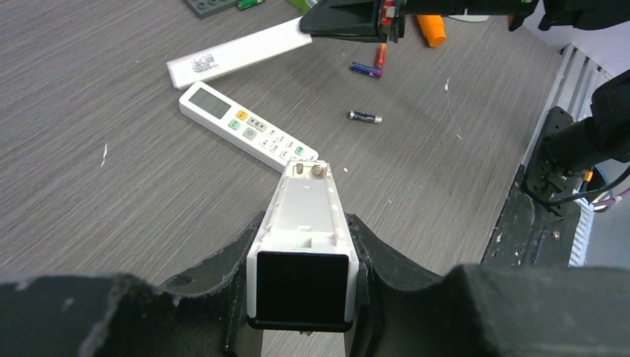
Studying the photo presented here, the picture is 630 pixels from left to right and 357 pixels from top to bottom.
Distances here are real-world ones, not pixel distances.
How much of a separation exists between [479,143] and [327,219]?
414 mm

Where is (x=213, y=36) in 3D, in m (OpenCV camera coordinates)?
(-0.122, -0.172, 0.383)

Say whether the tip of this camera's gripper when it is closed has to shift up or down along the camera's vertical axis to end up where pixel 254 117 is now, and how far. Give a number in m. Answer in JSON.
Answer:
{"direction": "up", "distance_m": 0.082}

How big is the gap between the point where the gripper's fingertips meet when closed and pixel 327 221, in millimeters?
44

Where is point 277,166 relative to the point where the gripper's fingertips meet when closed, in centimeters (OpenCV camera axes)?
(-3.5, -3.2, 18.0)

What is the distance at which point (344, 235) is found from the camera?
9.5 centimetres

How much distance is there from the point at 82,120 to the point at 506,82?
1.932ft

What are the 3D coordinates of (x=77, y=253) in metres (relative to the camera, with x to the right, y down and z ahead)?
(-0.194, 0.060, 0.259)

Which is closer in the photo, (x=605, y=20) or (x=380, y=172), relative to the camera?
(x=605, y=20)

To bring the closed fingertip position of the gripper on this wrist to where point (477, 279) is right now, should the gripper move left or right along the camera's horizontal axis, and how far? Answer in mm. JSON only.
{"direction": "right", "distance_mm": 22}

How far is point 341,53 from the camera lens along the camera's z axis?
1.431ft

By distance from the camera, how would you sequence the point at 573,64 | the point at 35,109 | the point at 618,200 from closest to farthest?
the point at 35,109, the point at 618,200, the point at 573,64

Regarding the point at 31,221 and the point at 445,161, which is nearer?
the point at 31,221

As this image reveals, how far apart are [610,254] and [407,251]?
1.048ft

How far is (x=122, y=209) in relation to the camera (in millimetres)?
282

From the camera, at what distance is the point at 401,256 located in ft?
0.305

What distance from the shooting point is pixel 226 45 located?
1.088ft

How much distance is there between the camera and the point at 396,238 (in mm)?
352

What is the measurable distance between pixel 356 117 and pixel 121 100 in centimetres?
25.5

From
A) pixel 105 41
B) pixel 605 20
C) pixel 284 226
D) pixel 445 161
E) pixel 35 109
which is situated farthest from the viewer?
pixel 445 161

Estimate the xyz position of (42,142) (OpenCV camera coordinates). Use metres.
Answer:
(-0.243, -0.033, 0.283)

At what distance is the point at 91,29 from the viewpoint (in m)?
0.339

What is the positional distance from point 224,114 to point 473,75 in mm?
398

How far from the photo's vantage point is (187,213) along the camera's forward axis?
297mm

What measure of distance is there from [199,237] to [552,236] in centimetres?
43.5

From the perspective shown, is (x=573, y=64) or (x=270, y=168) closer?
(x=270, y=168)

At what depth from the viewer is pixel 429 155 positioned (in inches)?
16.23
